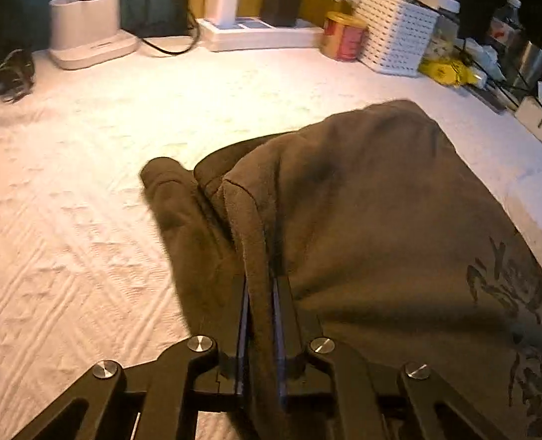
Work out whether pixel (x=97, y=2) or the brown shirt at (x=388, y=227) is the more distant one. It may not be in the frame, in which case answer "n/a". Pixel (x=97, y=2)
